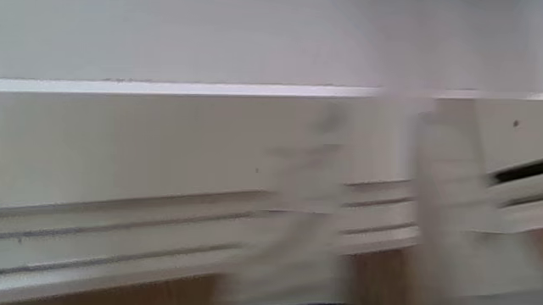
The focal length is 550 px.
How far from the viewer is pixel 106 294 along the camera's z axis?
77.6 centimetres

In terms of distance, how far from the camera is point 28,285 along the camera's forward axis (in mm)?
661

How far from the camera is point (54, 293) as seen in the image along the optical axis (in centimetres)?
67.3

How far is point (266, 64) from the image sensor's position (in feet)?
1.085
